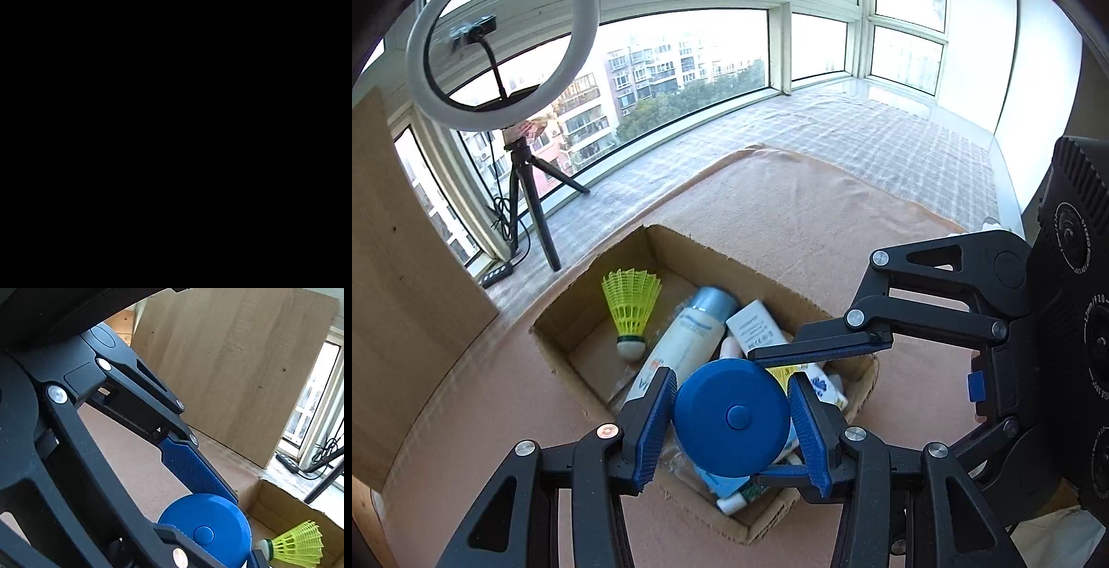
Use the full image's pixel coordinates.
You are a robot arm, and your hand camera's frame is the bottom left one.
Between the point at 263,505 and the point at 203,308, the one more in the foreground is the point at 263,505.
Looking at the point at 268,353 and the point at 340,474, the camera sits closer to the point at 340,474.
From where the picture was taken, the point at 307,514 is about 257mm away.
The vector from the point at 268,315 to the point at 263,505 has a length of 410mm.
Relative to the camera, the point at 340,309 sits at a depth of 386mm.
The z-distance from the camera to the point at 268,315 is 474mm.
